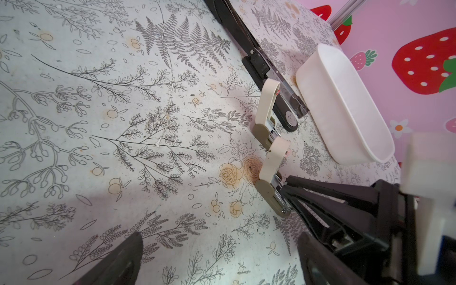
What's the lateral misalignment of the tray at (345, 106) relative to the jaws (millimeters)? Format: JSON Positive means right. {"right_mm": 221}
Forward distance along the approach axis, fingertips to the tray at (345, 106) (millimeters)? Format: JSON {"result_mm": 217}
